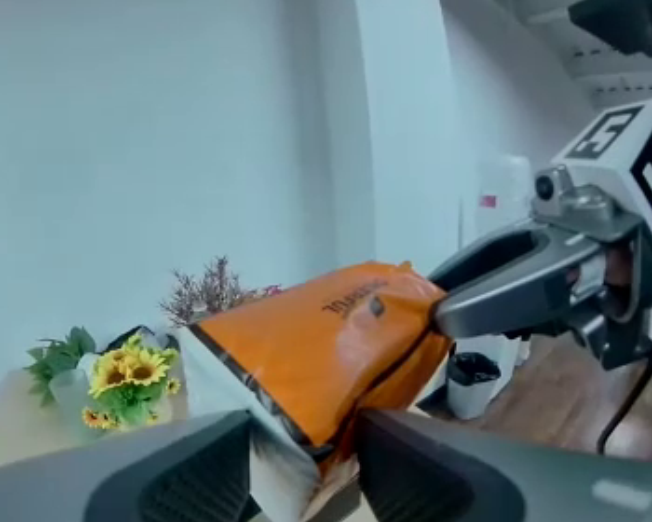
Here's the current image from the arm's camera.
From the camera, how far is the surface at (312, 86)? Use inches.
40.3 inches from the camera.
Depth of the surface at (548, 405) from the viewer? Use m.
It's about 1.321 metres away.
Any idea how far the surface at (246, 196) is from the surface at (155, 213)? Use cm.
Close to 31.7 centimetres.
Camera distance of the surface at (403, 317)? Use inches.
The camera is 4.9 inches from the surface at (403, 317).
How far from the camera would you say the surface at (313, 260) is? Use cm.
I'd estimate 115.0 centimetres.
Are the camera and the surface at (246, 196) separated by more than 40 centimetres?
Yes.
